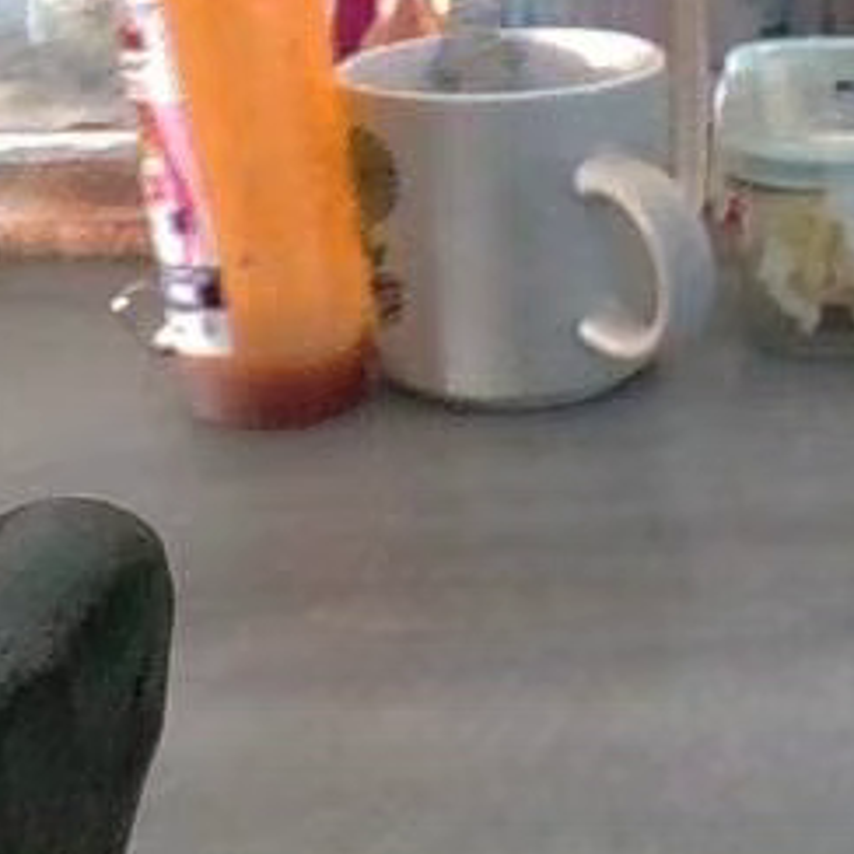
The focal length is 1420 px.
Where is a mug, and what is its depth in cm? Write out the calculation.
Location: (540, 253)
Opposite edges: (370, 238), (685, 194)
Size in the image = √((685 - 370)² + (238 - 194)²) = 318 px
True size ≈ 8.4 cm
Distance = focal length × true size / size in the image = 1420 × 8.4 / 318 = 37.5 cm
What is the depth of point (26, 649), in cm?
7.7
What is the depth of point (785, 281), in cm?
39.0
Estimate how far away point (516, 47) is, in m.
0.410
